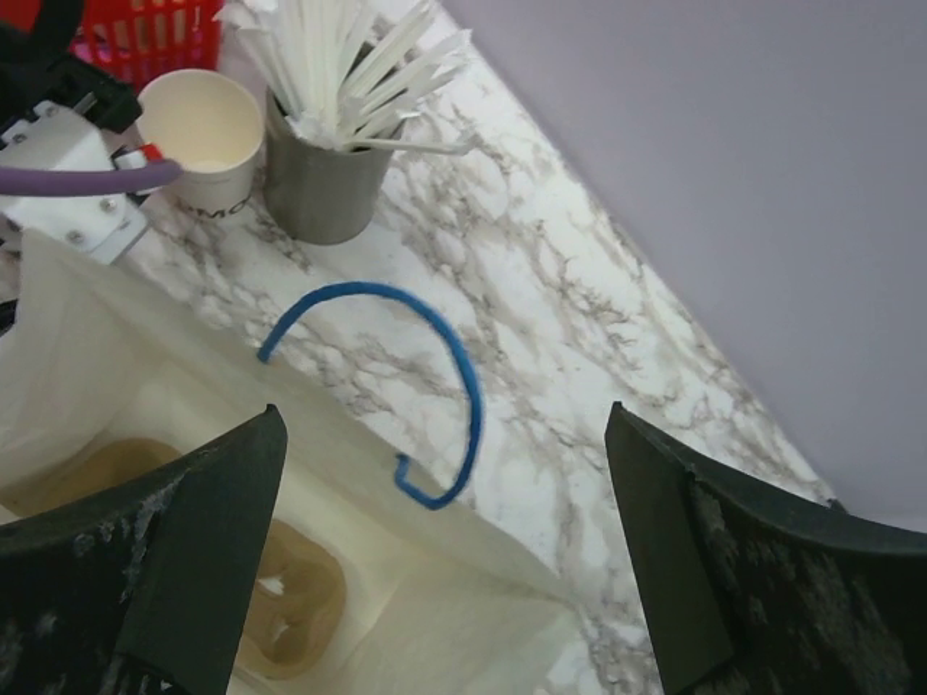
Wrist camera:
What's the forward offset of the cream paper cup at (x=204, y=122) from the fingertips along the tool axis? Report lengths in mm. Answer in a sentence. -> The gripper's remaining advance to be level with the cream paper cup at (x=204, y=122) is 354 mm.
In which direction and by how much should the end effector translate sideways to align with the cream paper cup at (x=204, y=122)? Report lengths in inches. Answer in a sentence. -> The left-right offset of the cream paper cup at (x=204, y=122) with respect to the end effector is 8.0 in left.
